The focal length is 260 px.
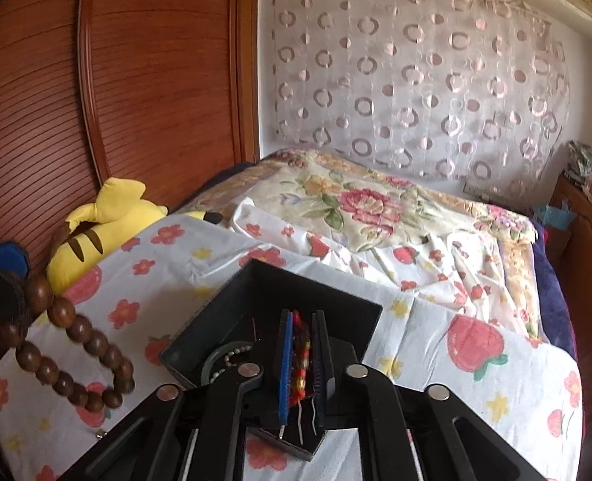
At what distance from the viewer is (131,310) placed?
0.257 metres

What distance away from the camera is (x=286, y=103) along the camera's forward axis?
194.2 centimetres

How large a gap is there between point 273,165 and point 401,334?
43.07 inches

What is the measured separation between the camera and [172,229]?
390mm

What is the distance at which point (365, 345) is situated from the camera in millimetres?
171

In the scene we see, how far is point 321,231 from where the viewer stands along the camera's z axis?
0.841 m

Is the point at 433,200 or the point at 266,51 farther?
the point at 266,51

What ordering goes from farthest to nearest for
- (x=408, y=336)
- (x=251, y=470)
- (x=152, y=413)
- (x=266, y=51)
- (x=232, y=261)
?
(x=266, y=51), (x=232, y=261), (x=408, y=336), (x=251, y=470), (x=152, y=413)

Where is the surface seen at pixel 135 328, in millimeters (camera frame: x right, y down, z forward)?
(-177, 94, 238)

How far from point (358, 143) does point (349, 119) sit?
197mm

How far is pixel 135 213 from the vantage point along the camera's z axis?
1.970ft

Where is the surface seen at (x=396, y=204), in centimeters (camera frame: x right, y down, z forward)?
(40.8, -14.9, 100.9)

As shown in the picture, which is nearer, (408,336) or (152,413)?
(152,413)

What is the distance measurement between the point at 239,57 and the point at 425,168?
146.3 cm

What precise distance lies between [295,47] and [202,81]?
3.859ft

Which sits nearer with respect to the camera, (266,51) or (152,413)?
(152,413)

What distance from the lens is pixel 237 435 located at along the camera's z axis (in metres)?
0.051

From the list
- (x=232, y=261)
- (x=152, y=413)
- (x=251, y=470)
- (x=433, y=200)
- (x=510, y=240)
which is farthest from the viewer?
(x=433, y=200)

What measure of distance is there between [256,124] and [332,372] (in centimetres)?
235.9

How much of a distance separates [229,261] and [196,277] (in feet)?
0.154

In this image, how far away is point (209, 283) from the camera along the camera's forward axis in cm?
29.5

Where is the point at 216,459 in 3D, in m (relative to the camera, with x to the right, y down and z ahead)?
(-0.018, 0.048, 0.041)

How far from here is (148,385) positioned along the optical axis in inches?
7.39
